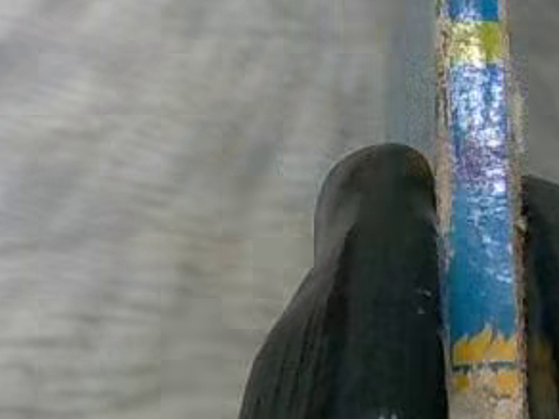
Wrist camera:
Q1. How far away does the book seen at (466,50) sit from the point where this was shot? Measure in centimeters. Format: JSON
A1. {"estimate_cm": 8.3}

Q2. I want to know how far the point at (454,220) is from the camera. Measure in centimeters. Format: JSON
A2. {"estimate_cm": 7.2}

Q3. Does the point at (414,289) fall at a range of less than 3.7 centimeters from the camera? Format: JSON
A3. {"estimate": false}

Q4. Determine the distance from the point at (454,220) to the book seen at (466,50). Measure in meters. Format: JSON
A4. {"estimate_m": 0.022}

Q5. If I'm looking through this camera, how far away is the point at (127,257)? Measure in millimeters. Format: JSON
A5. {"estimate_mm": 418}

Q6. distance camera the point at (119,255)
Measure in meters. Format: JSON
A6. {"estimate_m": 0.418}

